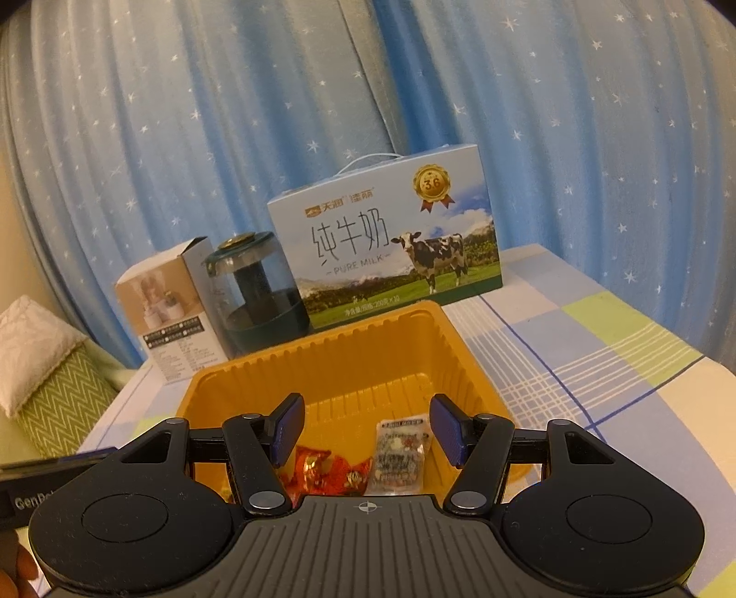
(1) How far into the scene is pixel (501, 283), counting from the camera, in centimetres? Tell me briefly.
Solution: The depth is 46.0 cm.
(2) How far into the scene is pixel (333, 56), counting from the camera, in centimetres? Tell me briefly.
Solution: The depth is 44.9 cm.
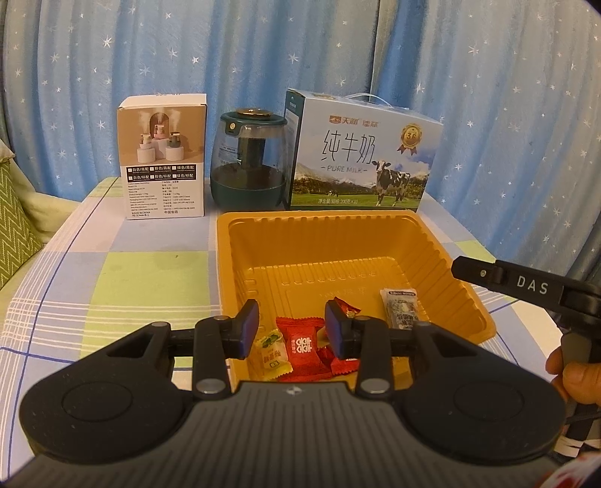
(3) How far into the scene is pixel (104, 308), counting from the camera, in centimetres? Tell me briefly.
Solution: The depth is 26.1 cm.
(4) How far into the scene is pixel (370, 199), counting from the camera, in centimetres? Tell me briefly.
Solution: The depth is 49.9 cm.
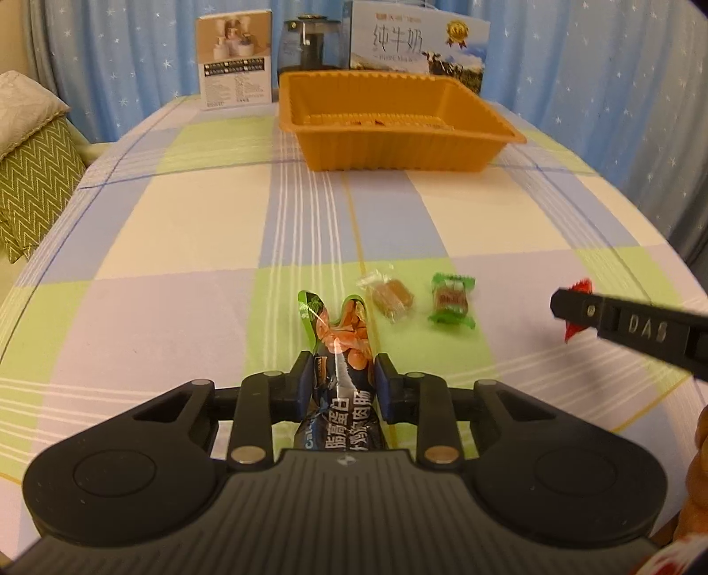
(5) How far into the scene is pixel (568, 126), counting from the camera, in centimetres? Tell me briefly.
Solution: The depth is 70.8 cm.
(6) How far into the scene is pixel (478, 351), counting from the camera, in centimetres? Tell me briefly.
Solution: The depth is 19.3 cm.
